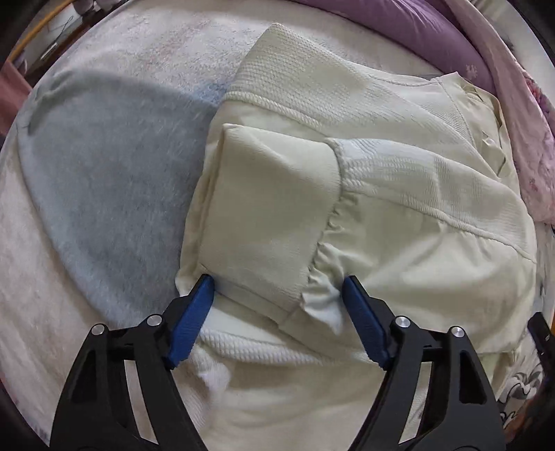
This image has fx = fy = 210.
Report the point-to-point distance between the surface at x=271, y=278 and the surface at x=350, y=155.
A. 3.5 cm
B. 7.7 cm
B.
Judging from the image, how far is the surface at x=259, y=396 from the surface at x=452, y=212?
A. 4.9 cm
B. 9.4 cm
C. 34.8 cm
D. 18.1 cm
D.
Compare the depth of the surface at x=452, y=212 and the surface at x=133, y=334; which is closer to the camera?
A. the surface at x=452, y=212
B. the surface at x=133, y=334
B.
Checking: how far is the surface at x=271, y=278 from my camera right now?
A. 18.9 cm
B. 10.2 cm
B.
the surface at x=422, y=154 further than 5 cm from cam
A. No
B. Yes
B.
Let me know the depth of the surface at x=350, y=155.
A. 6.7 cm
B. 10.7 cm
B.
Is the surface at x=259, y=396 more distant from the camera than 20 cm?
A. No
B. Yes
A.
